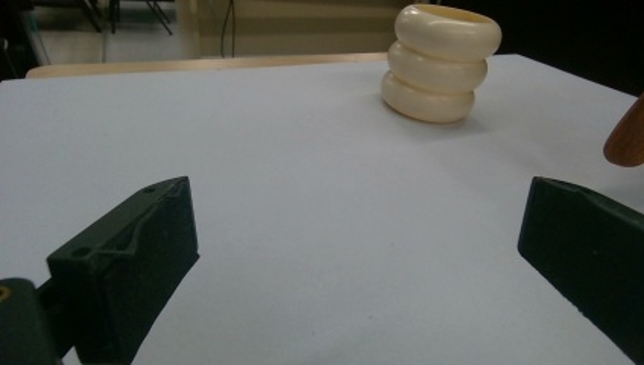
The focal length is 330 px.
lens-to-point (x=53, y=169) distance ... 21.9 centimeters
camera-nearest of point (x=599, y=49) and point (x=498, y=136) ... point (x=498, y=136)
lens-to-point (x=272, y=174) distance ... 24.5 centimeters
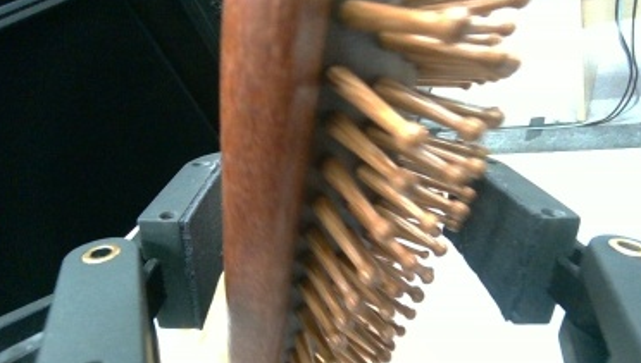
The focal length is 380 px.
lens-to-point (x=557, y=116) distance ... 138.4 centimeters
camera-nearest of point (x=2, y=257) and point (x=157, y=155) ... point (x=2, y=257)
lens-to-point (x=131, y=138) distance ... 111.7 centimeters
